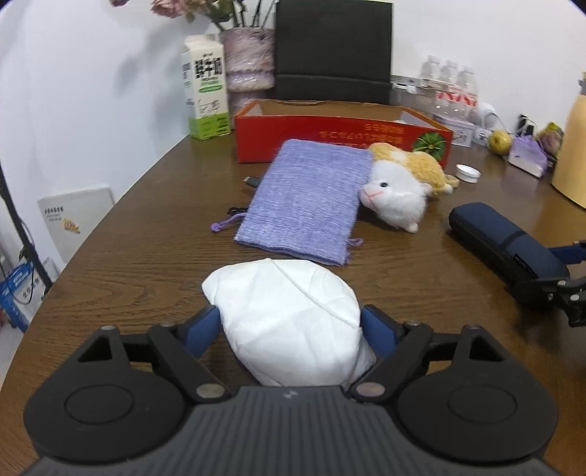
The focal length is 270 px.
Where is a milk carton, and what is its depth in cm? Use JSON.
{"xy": [204, 91], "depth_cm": 46.5}
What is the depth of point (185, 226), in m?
0.248
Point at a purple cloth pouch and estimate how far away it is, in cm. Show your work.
Location: (303, 198)
Edge pixels: (259, 185), (358, 210)
Size in the image = √((358 - 259)² + (210 - 185)²) = 102 px
True size ≈ 9.2 cm
Depth = focal length · true size / size in the image = 270 · 9.2 / 102 = 24.4 cm
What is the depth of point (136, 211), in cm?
27.7
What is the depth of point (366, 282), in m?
0.187
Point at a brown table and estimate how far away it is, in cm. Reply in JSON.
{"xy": [146, 256], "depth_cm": 21.1}
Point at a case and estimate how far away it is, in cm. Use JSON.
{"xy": [505, 238], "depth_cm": 18.5}
